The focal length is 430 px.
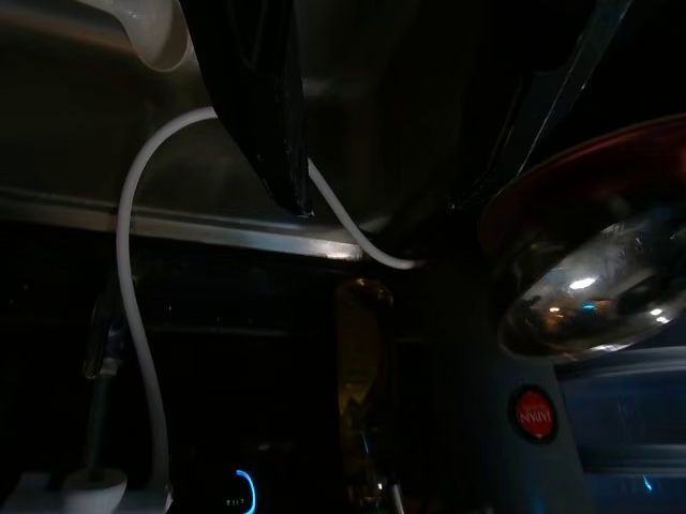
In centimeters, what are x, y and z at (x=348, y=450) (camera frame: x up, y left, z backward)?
(-20.0, -0.7, -46.0)

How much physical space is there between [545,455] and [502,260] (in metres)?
0.167

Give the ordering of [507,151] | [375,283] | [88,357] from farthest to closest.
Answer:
[375,283]
[88,357]
[507,151]

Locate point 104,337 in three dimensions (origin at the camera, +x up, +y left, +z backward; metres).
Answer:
(-0.061, 0.200, -0.355)

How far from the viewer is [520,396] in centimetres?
36.3

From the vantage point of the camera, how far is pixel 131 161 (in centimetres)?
38.2

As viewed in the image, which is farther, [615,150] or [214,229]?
[214,229]

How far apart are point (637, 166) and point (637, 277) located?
0.084 meters

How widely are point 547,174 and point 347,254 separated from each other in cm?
26.8

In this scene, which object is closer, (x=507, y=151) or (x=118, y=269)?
(x=507, y=151)

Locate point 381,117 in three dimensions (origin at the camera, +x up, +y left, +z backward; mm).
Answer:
(141, -36, -404)

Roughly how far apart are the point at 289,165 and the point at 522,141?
45mm

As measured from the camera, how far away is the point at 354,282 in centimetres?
52.1

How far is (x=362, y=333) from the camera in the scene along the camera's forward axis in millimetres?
505

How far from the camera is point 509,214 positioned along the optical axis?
0.304m

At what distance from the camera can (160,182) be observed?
400 mm

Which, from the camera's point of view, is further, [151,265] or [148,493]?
[151,265]

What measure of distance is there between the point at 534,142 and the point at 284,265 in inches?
16.79

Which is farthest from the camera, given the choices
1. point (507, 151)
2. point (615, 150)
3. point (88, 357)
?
point (88, 357)

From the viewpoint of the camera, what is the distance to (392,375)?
0.493 metres

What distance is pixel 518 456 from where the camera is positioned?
1.126 feet

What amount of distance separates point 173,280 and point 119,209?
0.098 m

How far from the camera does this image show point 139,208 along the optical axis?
16.48 inches
